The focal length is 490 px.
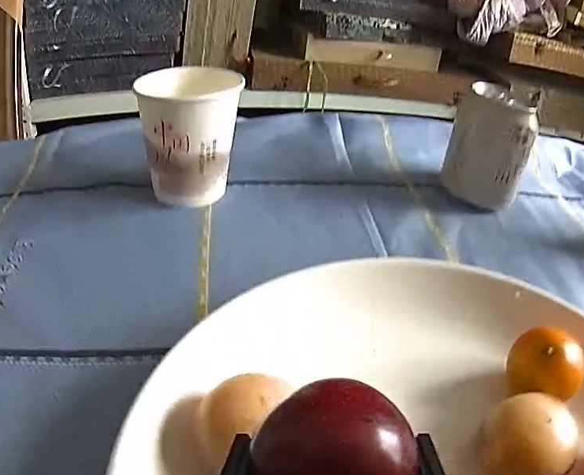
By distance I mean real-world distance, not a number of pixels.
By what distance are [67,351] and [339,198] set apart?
0.218 meters

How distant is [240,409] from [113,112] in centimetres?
115.1

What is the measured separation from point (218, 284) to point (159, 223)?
2.92 inches

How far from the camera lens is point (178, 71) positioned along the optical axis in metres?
0.330

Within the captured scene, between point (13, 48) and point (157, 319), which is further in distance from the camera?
point (13, 48)

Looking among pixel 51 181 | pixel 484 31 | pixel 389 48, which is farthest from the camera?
pixel 389 48

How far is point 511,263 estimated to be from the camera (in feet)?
1.028

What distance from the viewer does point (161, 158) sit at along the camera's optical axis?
314 millimetres

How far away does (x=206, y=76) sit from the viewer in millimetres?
332

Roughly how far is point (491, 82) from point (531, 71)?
0.119m

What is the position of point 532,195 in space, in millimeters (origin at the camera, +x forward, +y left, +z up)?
(410, -218, 45)

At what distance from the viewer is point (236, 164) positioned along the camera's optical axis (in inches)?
15.16

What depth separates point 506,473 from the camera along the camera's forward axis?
0.158m

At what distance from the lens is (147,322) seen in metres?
0.241

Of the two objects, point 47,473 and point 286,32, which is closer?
point 47,473

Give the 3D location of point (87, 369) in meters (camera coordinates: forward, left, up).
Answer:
(0.212, 0.099, -0.059)

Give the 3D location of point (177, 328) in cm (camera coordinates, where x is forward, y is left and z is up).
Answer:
(24.0, 5.8, -4.4)

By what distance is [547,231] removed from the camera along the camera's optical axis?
0.358 m

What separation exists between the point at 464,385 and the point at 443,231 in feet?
0.484

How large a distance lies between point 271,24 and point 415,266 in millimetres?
1154

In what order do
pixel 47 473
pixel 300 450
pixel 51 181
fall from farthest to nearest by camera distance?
1. pixel 51 181
2. pixel 47 473
3. pixel 300 450

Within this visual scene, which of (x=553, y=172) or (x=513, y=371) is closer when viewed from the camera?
(x=513, y=371)

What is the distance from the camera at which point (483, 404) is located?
204 mm
